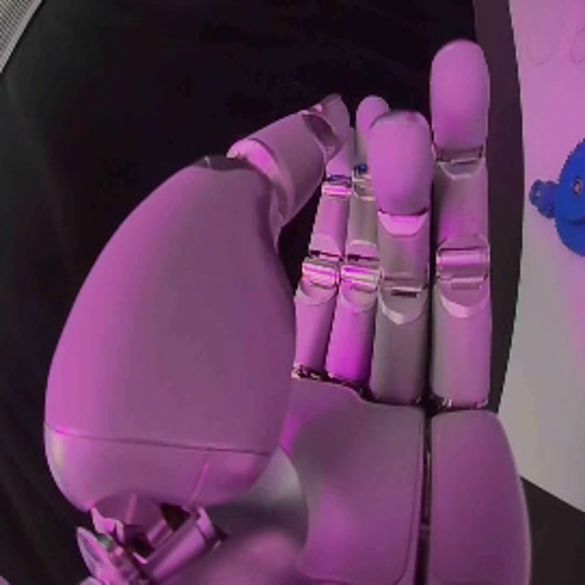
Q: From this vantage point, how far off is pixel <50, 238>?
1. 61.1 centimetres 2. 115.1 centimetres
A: 1.
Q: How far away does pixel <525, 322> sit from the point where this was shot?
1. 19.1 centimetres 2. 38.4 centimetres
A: 1.
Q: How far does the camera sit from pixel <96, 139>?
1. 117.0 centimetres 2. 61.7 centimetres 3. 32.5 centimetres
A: 2.
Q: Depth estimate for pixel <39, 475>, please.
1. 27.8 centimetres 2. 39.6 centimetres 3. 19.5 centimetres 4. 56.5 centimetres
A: 4.
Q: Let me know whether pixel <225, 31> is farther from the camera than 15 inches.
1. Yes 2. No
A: 1.
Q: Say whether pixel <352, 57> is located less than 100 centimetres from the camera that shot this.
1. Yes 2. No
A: 1.
